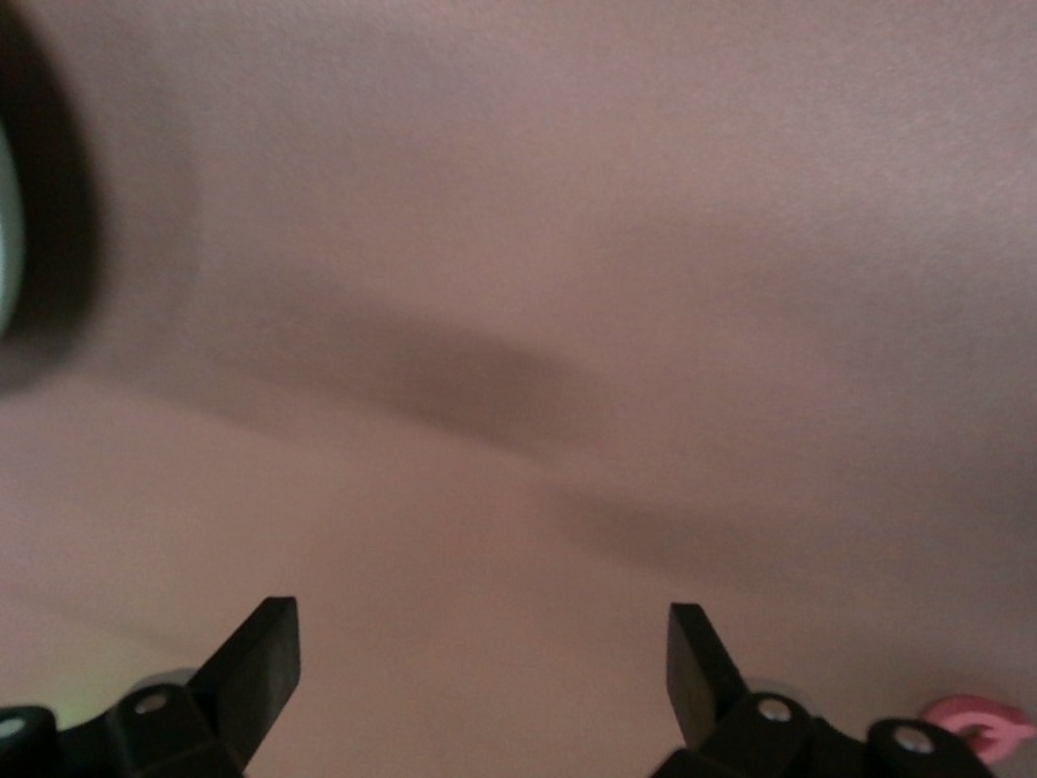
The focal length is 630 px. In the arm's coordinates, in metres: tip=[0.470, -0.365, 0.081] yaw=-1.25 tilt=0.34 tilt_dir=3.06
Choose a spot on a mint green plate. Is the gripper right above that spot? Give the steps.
Mint green plate: at (12, 234)
Going straight down, the gripper lands at: (528, 465)
Gap right in the picture ≈ -0.166 m
Gap up in the picture ≈ 0.093 m
Picture right, in the arm's axes = (cos(yaw), sin(yaw)) = (cos(-1.25), sin(-1.25)) = (0.315, -0.949)
Picture up, in the arm's axes = (-sin(yaw), cos(yaw)) = (0.949, 0.315)
Move = gap right · picture right + gap up · picture up = -0.166 · (0.315, -0.949) + 0.093 · (0.949, 0.315) = (0.036, 0.187) m
Target = tip + move = (0.470, -0.365) + (0.036, 0.187) = (0.506, -0.178) m
Distance to move = √(0.036² + 0.187²) = 0.190 m
Lined up (within 0.02 m)? 0.190 ≥ 0.02, so no
